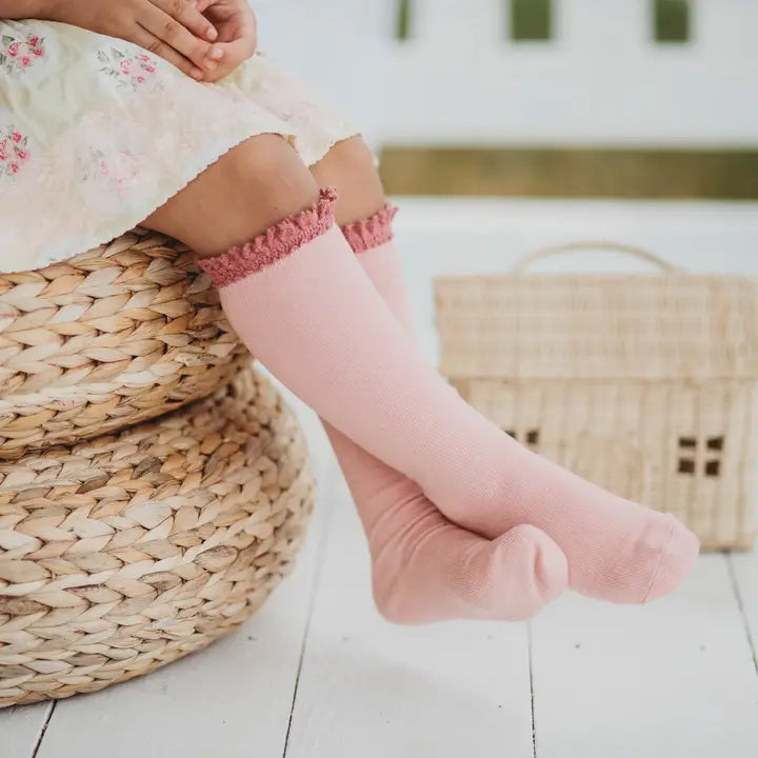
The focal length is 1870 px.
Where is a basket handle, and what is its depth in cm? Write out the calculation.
Position in the image: (593, 245)
Edge pixels: (517, 260), (677, 266)
Apparent span = sqrt((677 - 517)^2 + (266 - 260)^2) = 160 px
True span ≈ 12.7 cm
Distance = focal length * true span / apparent span = 1870 * 12.7 / 160 = 148.4 cm
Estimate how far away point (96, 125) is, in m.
1.102
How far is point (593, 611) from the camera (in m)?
1.333
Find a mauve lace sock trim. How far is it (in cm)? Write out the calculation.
Position in the image: (273, 242)
Edge pixels: (212, 278), (336, 199)
Apparent span = sqrt((336 - 212)^2 + (278 - 199)^2) = 147 px
True span ≈ 8.8 cm
Distance = focal length * true span / apparent span = 1870 * 8.8 / 147 = 111.9 cm
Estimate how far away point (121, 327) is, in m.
1.138
